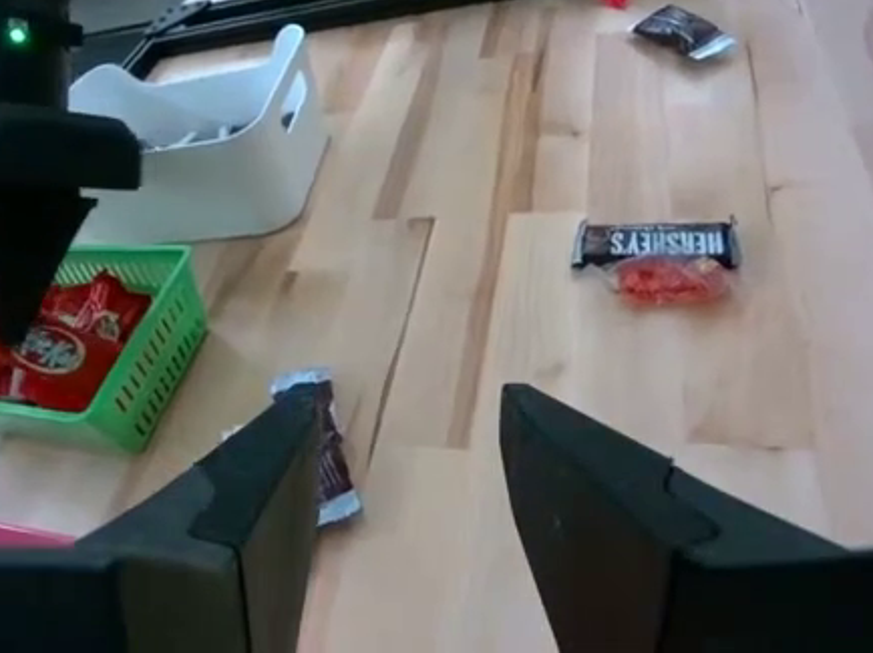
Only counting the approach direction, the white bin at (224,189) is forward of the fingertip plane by 30.8 cm.
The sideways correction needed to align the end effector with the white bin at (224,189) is 9.2 cm left.
